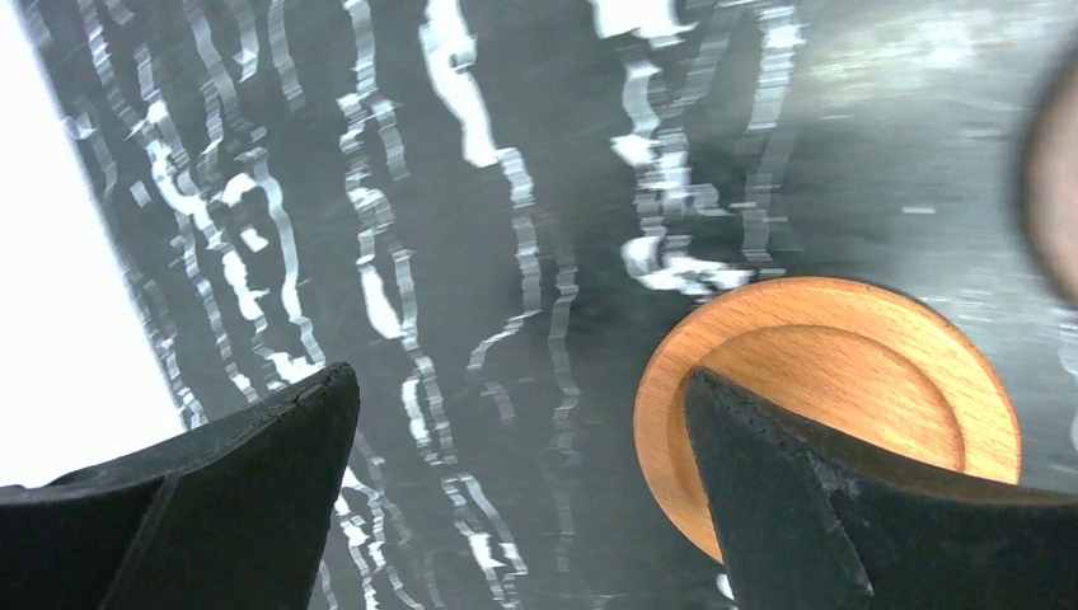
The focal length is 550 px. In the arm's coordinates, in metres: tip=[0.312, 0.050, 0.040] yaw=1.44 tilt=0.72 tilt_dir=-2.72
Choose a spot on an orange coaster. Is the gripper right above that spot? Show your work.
Orange coaster: pixel (829, 343)
Going straight down, the gripper lands at: (557, 344)
Error right in the image ≈ 0.074 m
Error up in the image ≈ 0.015 m
Image right, in the arm's axes = (cos(yaw), sin(yaw)) = (cos(1.44), sin(1.44)) = (0.130, 0.991)
Image up, in the arm's axes = (-sin(yaw), cos(yaw)) = (-0.991, 0.130)
Move = error right × image right + error up × image up = 0.074 × (0.130, 0.991) + 0.015 × (-0.991, 0.130) = (-0.005, 0.075) m
Goal = tip + move = (0.312, 0.050) + (-0.005, 0.075) = (0.307, 0.125) m
Length of the move = √((-0.005)² + 0.075²) = 0.075 m
Lined up (within 0.02 m)? 0.075 ≥ 0.02, so no
